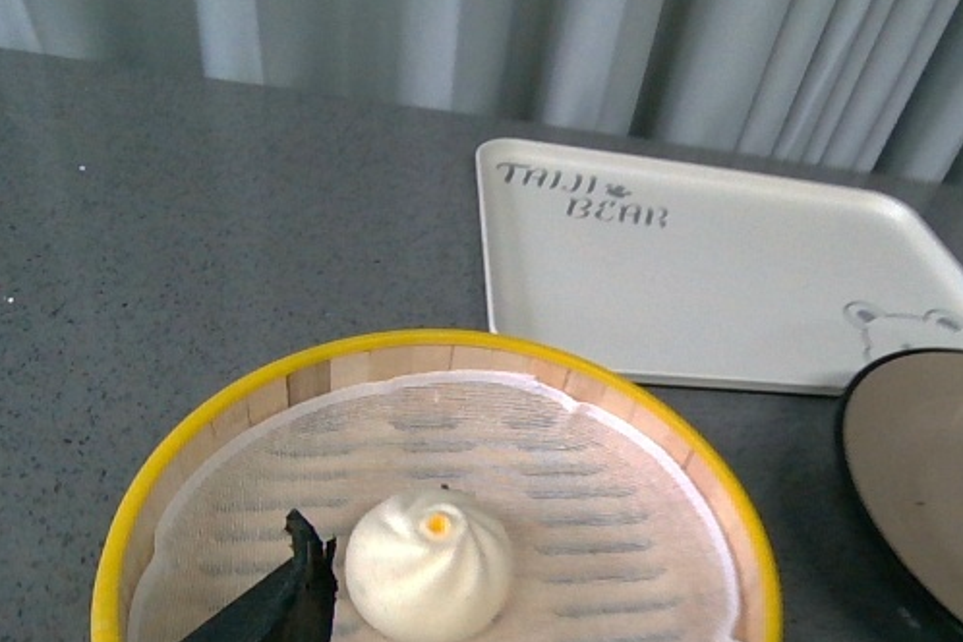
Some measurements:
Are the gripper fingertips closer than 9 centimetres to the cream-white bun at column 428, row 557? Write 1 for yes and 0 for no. 0
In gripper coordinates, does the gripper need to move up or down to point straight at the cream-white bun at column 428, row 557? down
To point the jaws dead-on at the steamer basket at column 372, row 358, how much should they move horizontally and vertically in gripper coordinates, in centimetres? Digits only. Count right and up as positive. [-9.4, -7.0]
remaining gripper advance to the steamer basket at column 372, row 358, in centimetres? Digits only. 21.0
